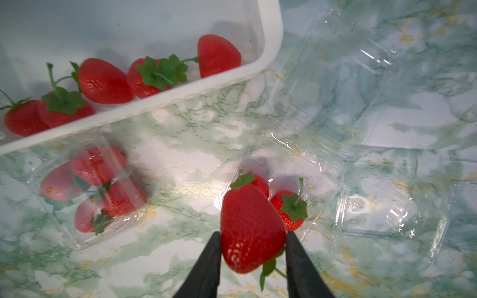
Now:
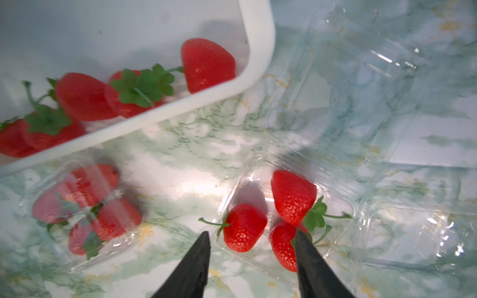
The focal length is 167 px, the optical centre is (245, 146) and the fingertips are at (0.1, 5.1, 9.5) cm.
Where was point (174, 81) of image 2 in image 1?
[187, 70]
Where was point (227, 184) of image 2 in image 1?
[229, 165]
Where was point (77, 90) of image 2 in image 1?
[97, 73]
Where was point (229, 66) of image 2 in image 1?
[237, 59]
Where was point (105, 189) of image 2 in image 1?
[116, 167]
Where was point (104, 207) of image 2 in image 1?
[115, 184]
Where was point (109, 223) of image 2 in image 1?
[119, 199]
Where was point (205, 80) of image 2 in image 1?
[218, 68]
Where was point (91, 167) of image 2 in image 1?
[104, 146]
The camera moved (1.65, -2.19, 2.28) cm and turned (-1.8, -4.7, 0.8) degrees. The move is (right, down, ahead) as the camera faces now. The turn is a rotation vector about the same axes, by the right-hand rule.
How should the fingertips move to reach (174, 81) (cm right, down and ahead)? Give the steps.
In image 1: (187, 70)
Lens distortion: small
Corrected for the turn = (187, 70) rotated by (1.8, 4.7, -0.8) degrees = (200, 66)
Shift in x = 200 − 174 = 26 px
Pixels from centre = 200 − 245 = -45 px
Depth = (focal length × move right − pixels from centre × move ahead) / shift = (167 × 1.65 − (-45) × 2.28) / 26 = (275.55 − (-102.6)) / 26 = 378.15 / 26 = 14.5 cm
Right of the camera ≈ -6.2 cm
Down from the camera ≈ -5.4 cm
Offset = (right, down, depth) − fingertips = (-6.2, -5.4, 14.5) − (0.1, 5.1, 9.5) = (-6.3, -10.5, 5.0) cm
Would closing now pinch that exact spot? no
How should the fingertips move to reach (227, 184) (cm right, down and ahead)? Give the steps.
In image 1: (229, 165)
Lens distortion: small
Corrected for the turn = (229, 165) rotated by (1.8, 4.7, -0.8) degrees = (243, 160)
Shift in y = 160 − 184 = -24 px
Pixels from centre = 160 − 146 = 14 px
Depth = (focal length × move down − pixels from centre × move ahead) / shift = (167 × (-2.19) − 14 × 2.28) / (-24) = (-365.73 − 31.92) / (-24) = -397.65 / (-24) = 16.6 cm
Right of the camera ≈ -1.8 cm
Down from the camera ≈ 3.6 cm
Offset = (right, down, depth) − fingertips = (-1.8, 3.6, 16.6) − (0.1, 5.1, 9.5) = (-1.9, -1.5, 7.1) cm
Would closing now pinch that exact spot? no
